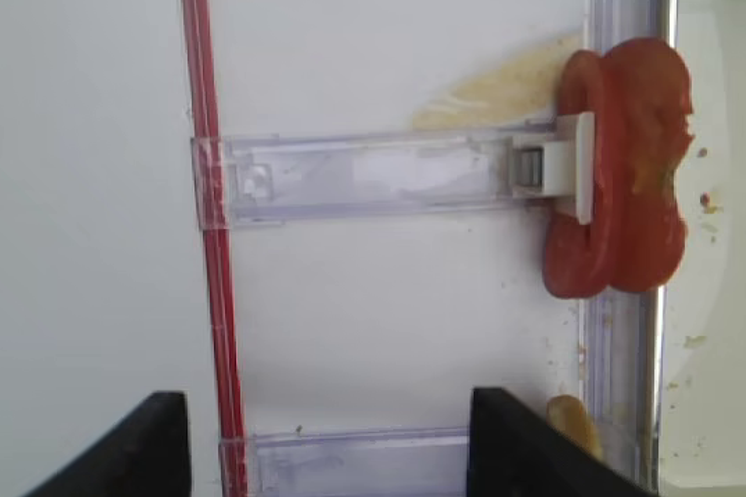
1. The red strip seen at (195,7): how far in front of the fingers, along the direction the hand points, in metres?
0.199
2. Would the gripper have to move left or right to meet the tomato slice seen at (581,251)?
right
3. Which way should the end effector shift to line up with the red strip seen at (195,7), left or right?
left
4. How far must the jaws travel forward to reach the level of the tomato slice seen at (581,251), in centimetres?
14.1
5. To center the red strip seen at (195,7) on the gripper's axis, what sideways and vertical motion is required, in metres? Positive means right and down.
-0.052, -0.072
